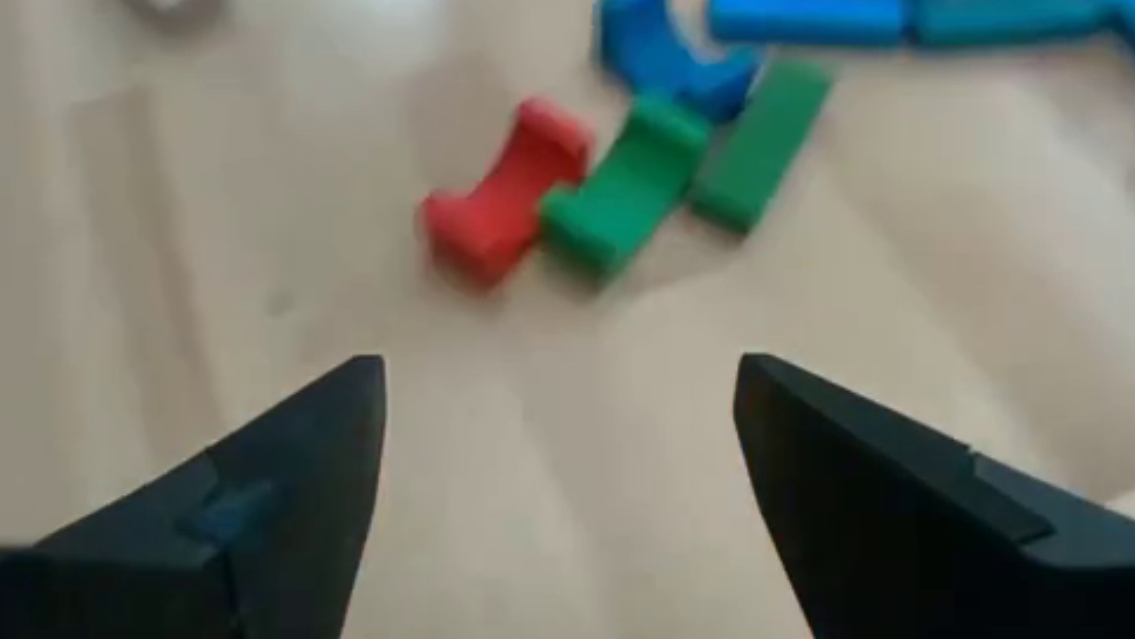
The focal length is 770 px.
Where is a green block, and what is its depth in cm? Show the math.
Location: (605, 214)
Endpoints: (565, 253), (691, 113)
Size in pixels = √((691 - 565)² + (253 - 113)²) = 188 px
Physical size ≈ 6.6 cm
Depth = focal length × physical size / size in pixels = 770 × 6.6 / 188 = 27.0 cm
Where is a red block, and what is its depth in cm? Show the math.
Location: (480, 224)
Endpoints: (441, 260), (578, 124)
Size in pixels = √((578 - 441)² + (260 - 124)²) = 193 px
Physical size ≈ 6.7 cm
Depth = focal length × physical size / size in pixels = 770 × 6.7 / 193 = 26.7 cm
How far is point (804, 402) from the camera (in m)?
0.094
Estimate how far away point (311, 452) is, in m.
0.074
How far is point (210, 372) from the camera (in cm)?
26.1
